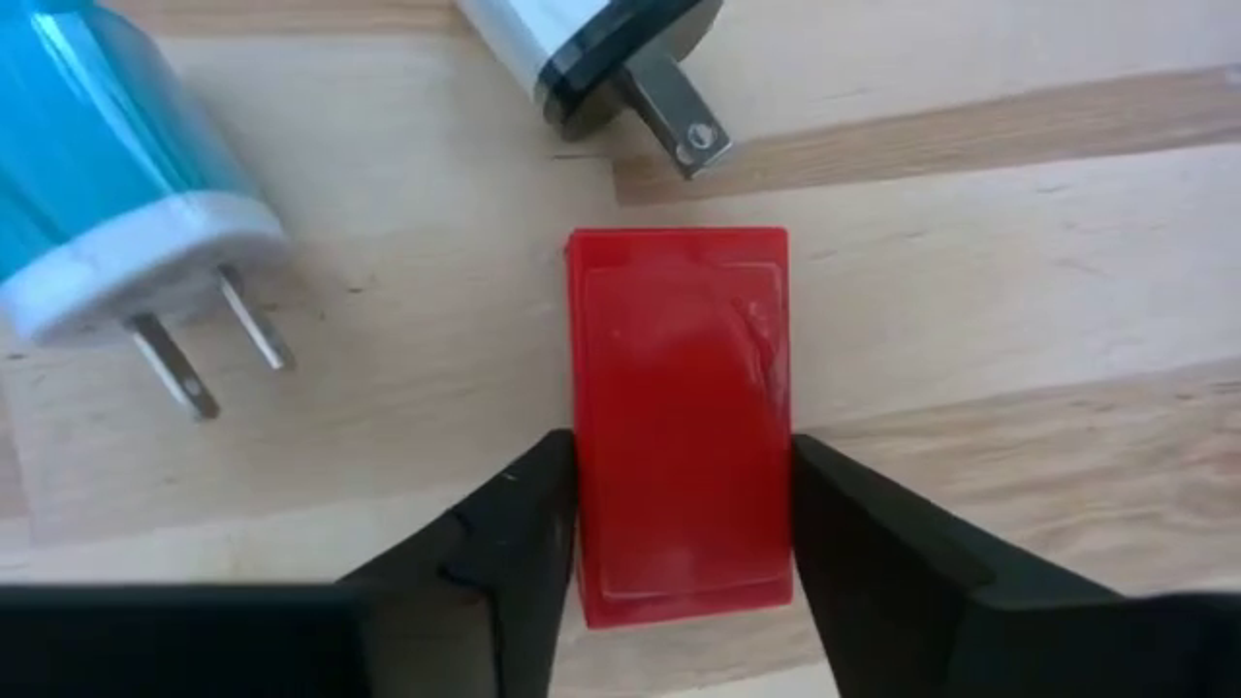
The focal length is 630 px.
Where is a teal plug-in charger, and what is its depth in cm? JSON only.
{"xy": [107, 177], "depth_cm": 6.9}
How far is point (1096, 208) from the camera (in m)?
0.12
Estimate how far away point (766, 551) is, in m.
0.10
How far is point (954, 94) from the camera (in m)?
0.11
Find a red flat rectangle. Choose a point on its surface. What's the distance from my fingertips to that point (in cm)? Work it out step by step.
Where the fingertips would meet: at (681, 461), depth ≈ 10.9 cm
Red flat rectangle: at (679, 390), depth ≈ 9.6 cm
Ahead = object depth − fingertip depth = 9.6 − 10.9 = -1.3 cm
Right of the fingertips ≈ -0.2 cm
Down from the fingertips ≈ -1.3 cm
Distance = √(ahead² + right² + down²) = √((-1.3)² + (-0.2)² + (-1.3)²) = 1.8 cm
